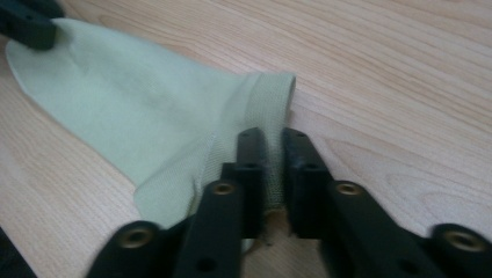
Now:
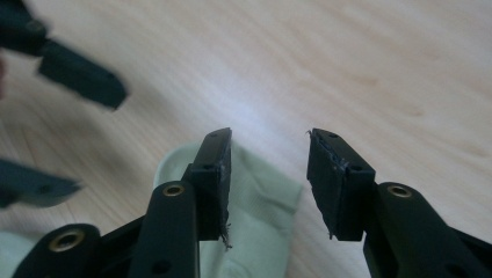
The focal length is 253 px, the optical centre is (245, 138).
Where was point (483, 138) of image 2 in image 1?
out of view
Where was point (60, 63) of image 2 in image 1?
moved
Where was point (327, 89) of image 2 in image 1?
out of view
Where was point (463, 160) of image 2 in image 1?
out of view
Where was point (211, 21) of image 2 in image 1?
out of view
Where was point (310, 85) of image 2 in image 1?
out of view
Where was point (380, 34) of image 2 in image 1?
out of view
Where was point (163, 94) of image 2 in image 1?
out of view
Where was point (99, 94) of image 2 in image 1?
moved
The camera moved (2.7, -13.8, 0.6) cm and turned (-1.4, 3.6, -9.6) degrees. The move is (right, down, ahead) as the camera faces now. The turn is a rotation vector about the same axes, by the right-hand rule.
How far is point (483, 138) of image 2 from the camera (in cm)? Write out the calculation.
In image 1: out of view, so can't triangulate
Estimated depth ≈ 19.2 cm
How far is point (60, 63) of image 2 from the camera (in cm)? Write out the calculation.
In image 1: it moved, so can't triangulate
Estimated depth ≈ 12.3 cm
